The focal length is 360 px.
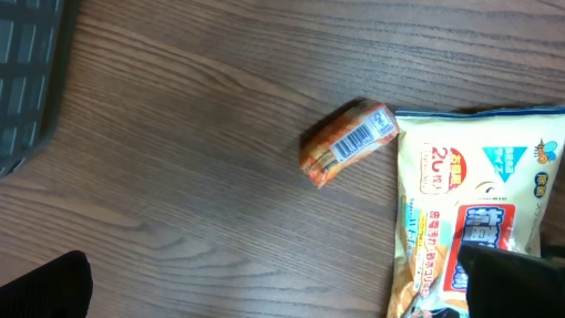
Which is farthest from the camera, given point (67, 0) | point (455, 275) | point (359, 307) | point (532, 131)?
point (359, 307)

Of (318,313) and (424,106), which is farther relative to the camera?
(318,313)

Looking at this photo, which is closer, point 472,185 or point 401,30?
point 401,30

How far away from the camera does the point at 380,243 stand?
32.7 cm

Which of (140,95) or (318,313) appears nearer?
(140,95)

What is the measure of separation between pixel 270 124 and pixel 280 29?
7.8 cm

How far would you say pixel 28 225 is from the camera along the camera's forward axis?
0.340 metres

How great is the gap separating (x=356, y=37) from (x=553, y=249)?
253 mm

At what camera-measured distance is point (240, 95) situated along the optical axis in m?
0.301

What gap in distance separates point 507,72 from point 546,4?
0.183 ft

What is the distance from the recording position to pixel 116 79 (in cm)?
30.3

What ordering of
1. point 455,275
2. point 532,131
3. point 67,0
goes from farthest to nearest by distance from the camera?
1. point 455,275
2. point 532,131
3. point 67,0

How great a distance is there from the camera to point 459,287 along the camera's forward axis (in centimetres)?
9.3

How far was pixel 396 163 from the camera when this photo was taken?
12.19 inches

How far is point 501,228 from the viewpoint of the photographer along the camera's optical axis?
0.309 metres

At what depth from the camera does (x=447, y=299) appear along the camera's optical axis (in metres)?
0.322

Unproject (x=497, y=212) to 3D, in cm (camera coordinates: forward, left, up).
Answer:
(30.6, -18.0, -4.4)

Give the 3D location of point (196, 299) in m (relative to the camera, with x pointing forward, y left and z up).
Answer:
(0.350, 0.083, -0.136)

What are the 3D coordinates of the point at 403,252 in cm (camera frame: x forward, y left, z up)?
(32.1, -10.6, -8.1)

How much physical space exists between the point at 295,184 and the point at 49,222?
9.36 inches

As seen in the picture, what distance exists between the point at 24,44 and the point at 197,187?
16.7 centimetres

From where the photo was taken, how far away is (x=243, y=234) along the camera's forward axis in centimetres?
33.2

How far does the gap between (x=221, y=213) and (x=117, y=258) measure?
0.113 m
